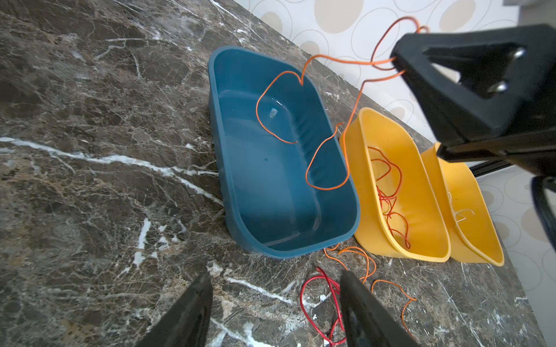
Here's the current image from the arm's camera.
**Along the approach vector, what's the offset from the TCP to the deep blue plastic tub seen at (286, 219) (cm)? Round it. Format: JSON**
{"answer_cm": 14}

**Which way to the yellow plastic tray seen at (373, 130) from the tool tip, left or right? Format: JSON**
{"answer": "right"}

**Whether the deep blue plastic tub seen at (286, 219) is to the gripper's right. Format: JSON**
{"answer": true}

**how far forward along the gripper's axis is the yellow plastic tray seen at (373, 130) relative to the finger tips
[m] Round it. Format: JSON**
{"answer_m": 0.33}

